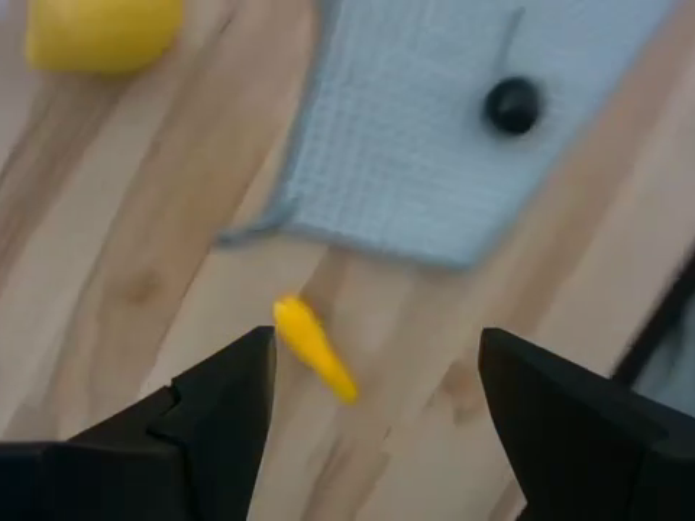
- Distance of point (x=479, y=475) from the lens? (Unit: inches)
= 10.8
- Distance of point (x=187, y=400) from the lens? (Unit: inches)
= 2.7
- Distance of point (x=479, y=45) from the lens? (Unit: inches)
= 8.2
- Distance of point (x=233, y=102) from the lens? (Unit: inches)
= 7.6
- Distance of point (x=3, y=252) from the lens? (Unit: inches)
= 7.2
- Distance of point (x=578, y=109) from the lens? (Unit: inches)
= 9.0
